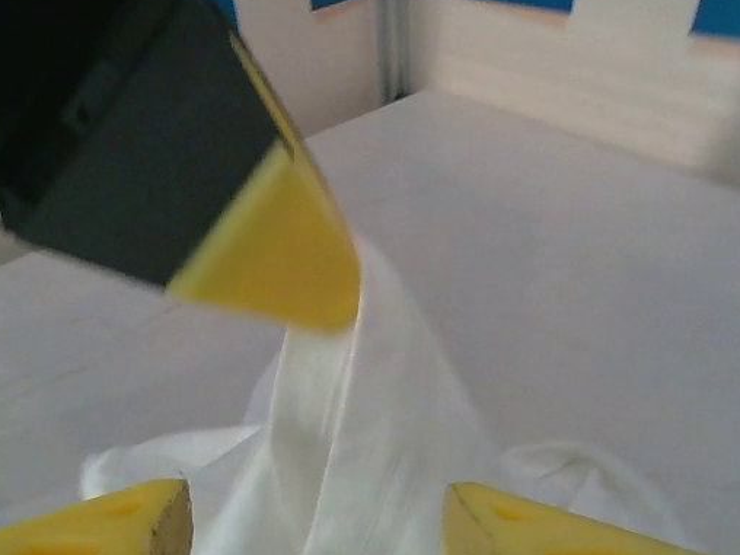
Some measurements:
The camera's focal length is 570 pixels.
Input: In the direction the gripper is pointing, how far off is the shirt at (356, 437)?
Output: That'd be 3.2 centimetres.
